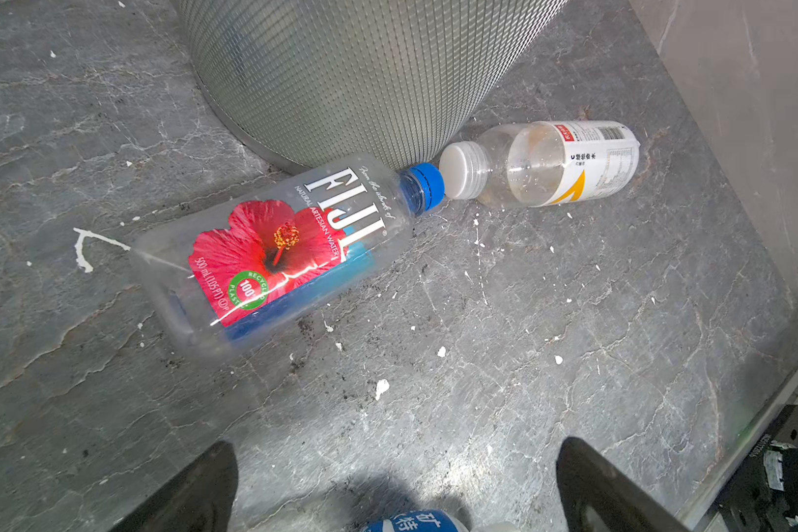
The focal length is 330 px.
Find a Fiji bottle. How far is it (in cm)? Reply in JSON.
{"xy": [240, 266], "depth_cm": 14.5}
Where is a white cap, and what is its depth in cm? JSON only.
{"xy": [463, 163], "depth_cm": 24.2}
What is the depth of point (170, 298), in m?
0.138
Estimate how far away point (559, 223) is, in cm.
33.0
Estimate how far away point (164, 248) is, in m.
0.142
